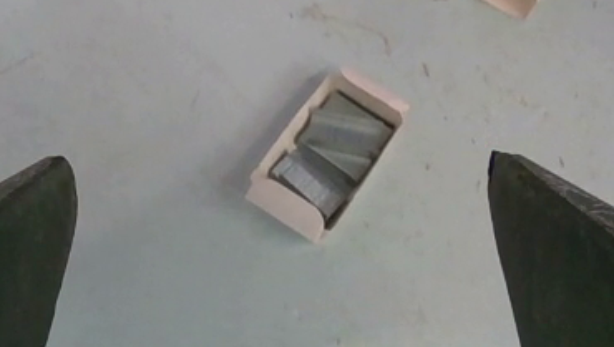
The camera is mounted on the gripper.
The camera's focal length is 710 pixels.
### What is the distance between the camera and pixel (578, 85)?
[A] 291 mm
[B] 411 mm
A

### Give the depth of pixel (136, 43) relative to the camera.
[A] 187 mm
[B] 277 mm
B

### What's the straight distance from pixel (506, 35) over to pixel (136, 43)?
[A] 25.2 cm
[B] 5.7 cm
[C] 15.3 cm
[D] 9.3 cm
C

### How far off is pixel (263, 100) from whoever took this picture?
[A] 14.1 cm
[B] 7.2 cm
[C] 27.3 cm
C

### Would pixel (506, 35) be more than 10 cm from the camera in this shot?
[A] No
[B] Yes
B

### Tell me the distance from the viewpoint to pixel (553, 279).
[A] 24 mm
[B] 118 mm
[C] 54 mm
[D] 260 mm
B

